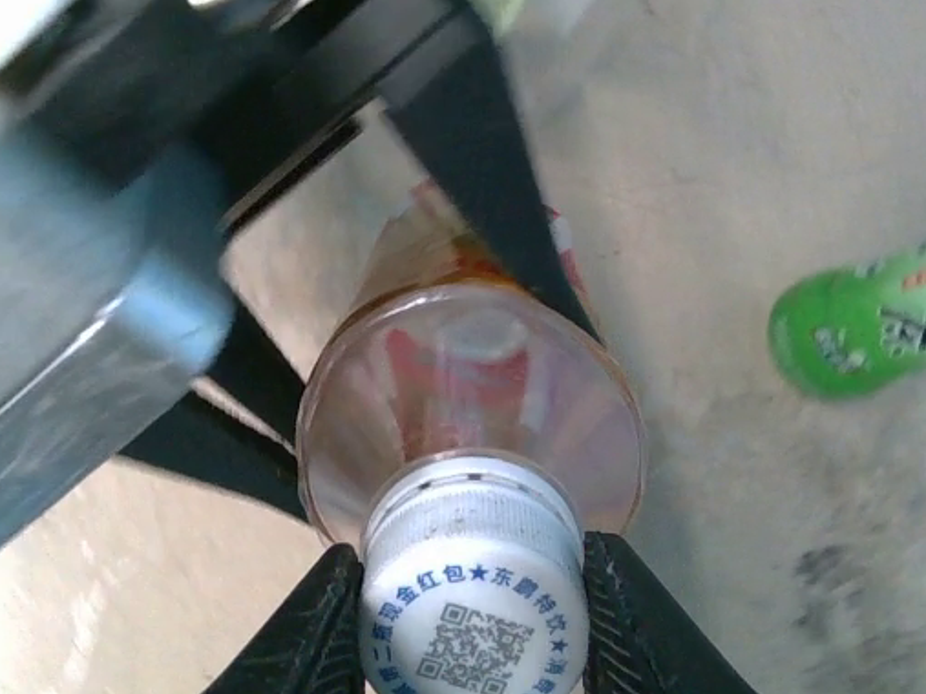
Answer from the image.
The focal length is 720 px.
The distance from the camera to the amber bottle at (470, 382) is 12 cm.
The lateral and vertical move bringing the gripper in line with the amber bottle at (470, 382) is 0 cm left and 1 cm up.
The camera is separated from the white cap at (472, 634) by 8 cm.
